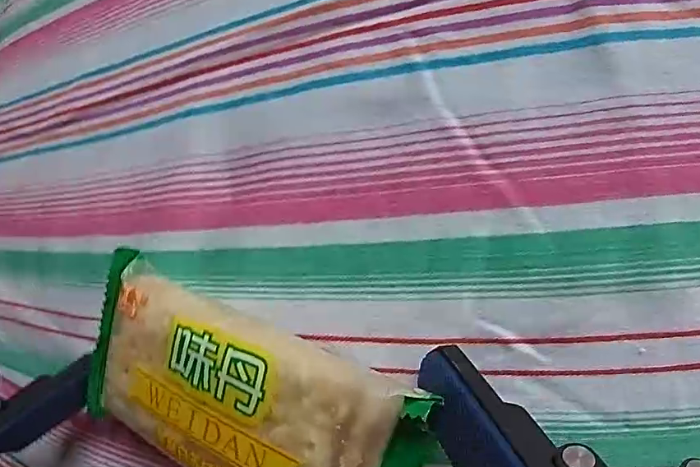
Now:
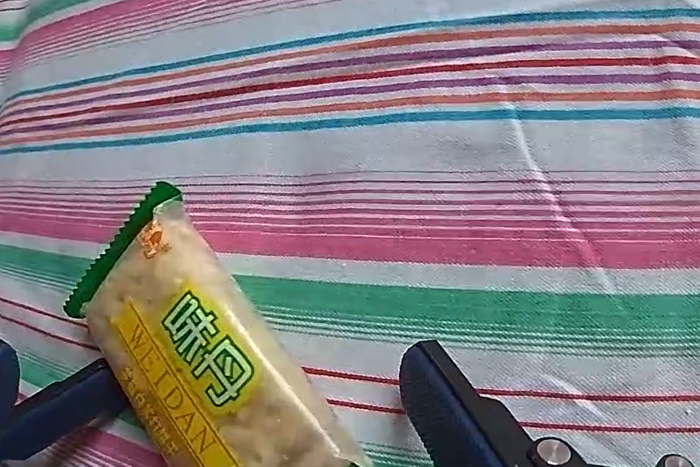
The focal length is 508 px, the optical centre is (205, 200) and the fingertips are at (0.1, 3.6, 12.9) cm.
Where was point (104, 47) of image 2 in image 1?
[62, 55]
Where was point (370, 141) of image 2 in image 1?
[289, 111]
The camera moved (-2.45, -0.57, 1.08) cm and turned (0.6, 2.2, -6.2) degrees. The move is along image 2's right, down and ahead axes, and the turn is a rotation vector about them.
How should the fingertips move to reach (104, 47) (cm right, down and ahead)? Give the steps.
In image 1: (62, 55)
Lens distortion: too large to triangulate
Depth by eye ≈ 21.7 cm
Right of the camera ≈ -4.5 cm
Down from the camera ≈ -6.8 cm
From the fingertips = (right, down, depth) - fingertips = (-4.5, -6.8, 21.7) - (0.1, 3.6, 12.9) = (-4.6, -10.4, 8.8) cm
Would closing now pinch that exact spot? no
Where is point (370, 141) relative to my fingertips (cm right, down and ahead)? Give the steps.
In image 1: (289, 111)
Lens distortion: small
With the camera's turn undone = (289, 111) rotated by (-0.6, -2.2, 6.2) degrees = (278, 125)
Parallax in x = 278 - 370 = -92 px
Pixels from centre = 278 - 205 = 73 px
Depth = (focal length × move right - pixels from centre × move ahead) / parallax = (508 × (-2.45) - 73 × 1.08) / (-92) = (-1244.6 - 78.84) / (-92) = -1323.44 / (-92) = 14.4 cm
Right of the camera ≈ 4.9 cm
Down from the camera ≈ -1.7 cm
From the fingertips = (right, down, depth) - fingertips = (4.9, -1.7, 14.4) - (0.1, 3.6, 12.9) = (4.8, -5.3, 1.5) cm
Would closing now pinch that exact spot? no
